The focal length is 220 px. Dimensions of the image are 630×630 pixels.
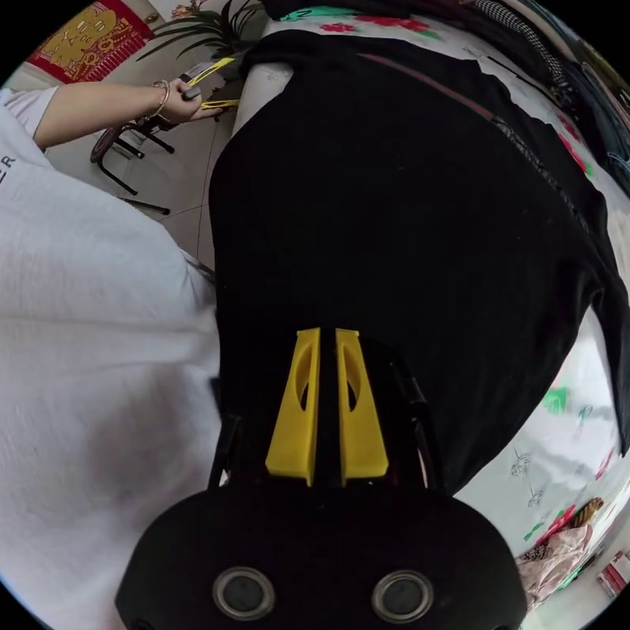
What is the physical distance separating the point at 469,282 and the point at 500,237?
66mm

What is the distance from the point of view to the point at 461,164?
0.578 feet

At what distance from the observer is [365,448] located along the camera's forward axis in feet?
0.193

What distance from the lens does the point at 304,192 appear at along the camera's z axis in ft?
0.635

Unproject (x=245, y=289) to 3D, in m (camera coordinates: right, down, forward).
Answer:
(-0.066, -0.025, 0.207)

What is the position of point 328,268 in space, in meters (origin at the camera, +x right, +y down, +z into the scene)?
(0.012, -0.041, 0.194)

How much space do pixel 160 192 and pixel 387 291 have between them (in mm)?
1692

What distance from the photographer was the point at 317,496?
0.043m

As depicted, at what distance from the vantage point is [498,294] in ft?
0.571

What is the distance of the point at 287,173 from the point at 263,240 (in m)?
0.071

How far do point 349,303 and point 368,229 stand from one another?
69 millimetres

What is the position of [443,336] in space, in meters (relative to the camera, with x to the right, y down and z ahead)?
(0.115, 0.017, 0.178)

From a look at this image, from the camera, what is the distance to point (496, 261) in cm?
17.5

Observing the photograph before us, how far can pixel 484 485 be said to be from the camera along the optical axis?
17.0 cm

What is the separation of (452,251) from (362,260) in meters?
0.087

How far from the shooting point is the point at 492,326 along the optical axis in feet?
0.569

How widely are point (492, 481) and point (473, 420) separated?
0.116 metres

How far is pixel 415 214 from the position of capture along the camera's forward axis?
182 mm
